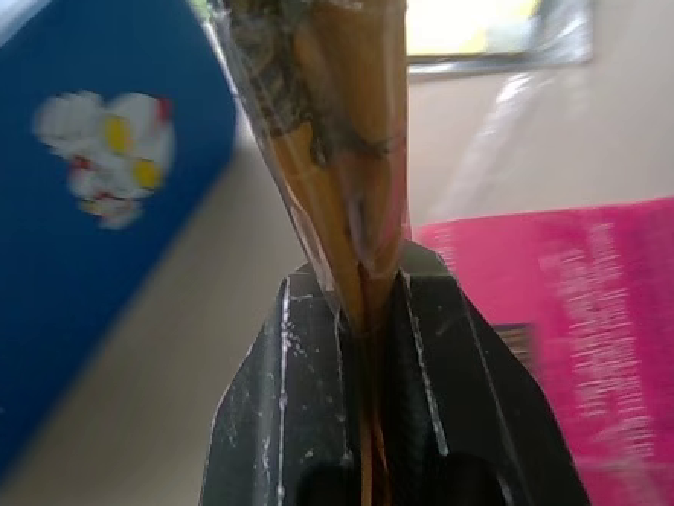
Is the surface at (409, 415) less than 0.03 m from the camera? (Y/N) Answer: N
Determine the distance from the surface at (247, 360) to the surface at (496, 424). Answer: The real-world distance between the surface at (247, 360) and the surface at (496, 424) is approximately 0.027 m.
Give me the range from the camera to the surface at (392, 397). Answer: From the lens, the surface at (392, 397) is about 0.067 m away.
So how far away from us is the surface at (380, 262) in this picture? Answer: From where the picture was taken, the surface at (380, 262) is about 0.066 m away.
